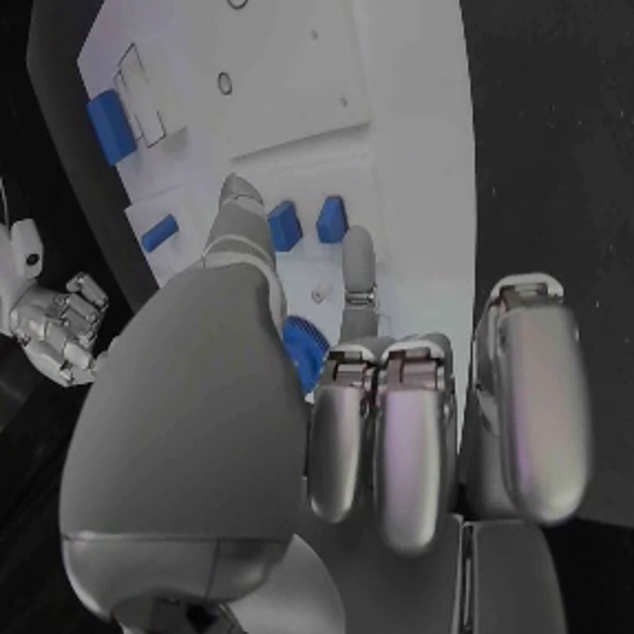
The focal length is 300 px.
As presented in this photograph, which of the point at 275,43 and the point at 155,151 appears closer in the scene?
the point at 275,43

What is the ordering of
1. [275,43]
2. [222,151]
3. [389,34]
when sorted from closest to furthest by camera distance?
[389,34] → [275,43] → [222,151]

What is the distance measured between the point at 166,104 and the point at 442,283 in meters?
0.225

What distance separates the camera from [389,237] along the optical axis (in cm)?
17.3

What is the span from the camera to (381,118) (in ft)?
0.456

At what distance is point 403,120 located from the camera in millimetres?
135

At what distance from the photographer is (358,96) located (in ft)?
0.441

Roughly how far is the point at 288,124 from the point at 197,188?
4.70 inches

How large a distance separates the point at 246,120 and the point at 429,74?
0.369 feet

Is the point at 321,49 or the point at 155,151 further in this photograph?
the point at 155,151

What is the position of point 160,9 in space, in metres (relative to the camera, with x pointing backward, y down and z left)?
(-0.155, -0.184, 0.115)

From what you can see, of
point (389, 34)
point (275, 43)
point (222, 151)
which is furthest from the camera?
point (222, 151)

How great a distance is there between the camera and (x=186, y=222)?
253 millimetres

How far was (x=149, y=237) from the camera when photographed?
23.9 cm

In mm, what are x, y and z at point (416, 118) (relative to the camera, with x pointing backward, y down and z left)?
(-131, -79, -50)

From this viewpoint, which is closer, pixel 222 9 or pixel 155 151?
pixel 222 9

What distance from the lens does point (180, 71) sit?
0.179 meters

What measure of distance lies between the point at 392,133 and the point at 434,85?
0.030 metres

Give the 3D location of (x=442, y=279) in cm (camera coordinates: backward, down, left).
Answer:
(-16.9, -1.8, -7.6)

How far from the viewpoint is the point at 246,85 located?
0.157 m

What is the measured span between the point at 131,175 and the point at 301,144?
0.241 meters

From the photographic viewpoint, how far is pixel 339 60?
0.128 metres

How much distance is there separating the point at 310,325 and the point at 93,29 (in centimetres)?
33.2
